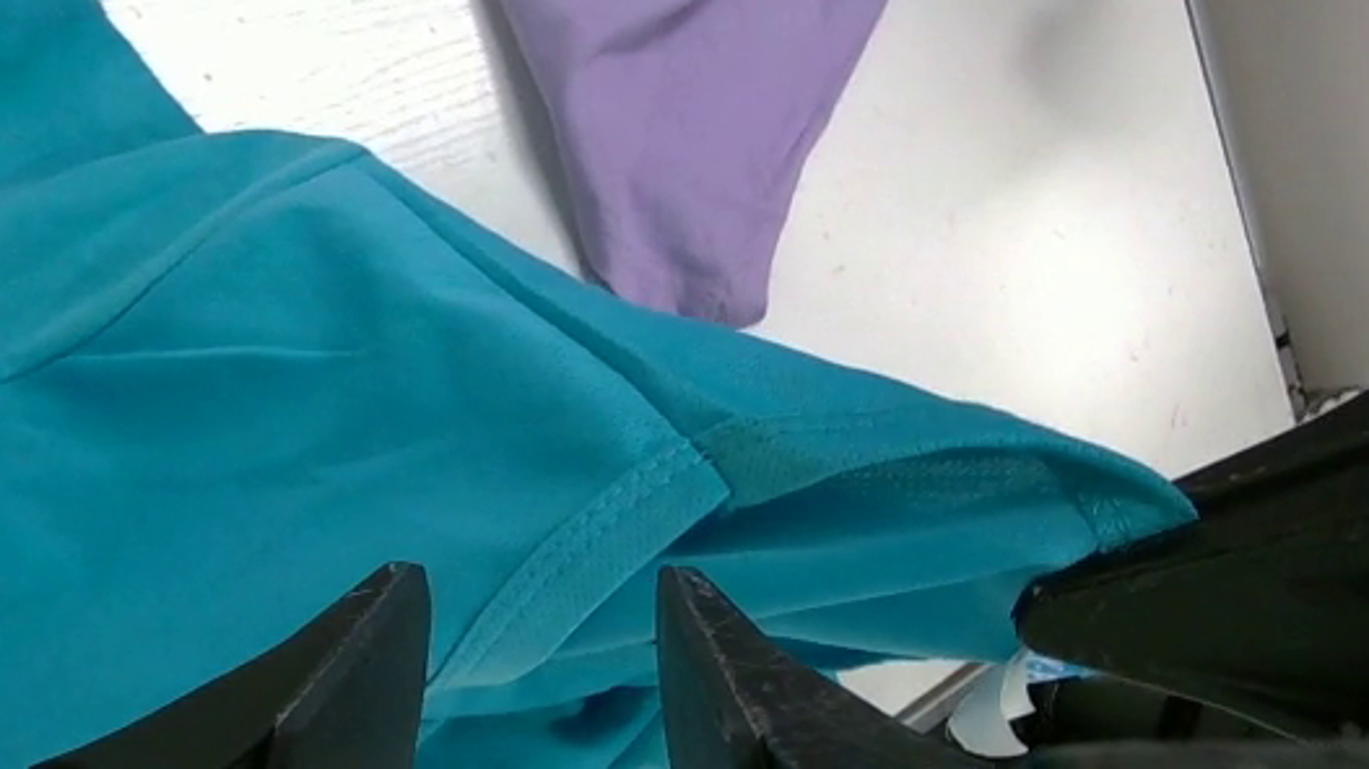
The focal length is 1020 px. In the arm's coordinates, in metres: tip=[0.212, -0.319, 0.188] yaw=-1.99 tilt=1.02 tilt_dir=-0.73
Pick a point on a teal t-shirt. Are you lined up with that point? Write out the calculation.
Teal t-shirt: at (110, 380)
Spot straight below the gripper: (452, 574)
Gap right in the picture ~ -0.054 m
Gap up in the picture ~ 0.043 m
Picture right, in the arm's axes = (cos(yaw), sin(yaw)) = (cos(-1.99), sin(-1.99)) = (-0.407, -0.913)
Picture up, in the arm's axes = (-sin(yaw), cos(yaw)) = (0.913, -0.407)
Move = gap right * picture right + gap up * picture up = -0.054 * (-0.407, -0.913) + 0.043 * (0.913, -0.407) = (0.061, 0.032) m
New position = tip + move = (0.212, -0.319) + (0.061, 0.032) = (0.273, -0.287) m
Distance to move = sqrt(0.061**2 + 0.032**2) = 0.069 m
Lined up (within 0.02 m)? 0.069 >= 0.02, so no
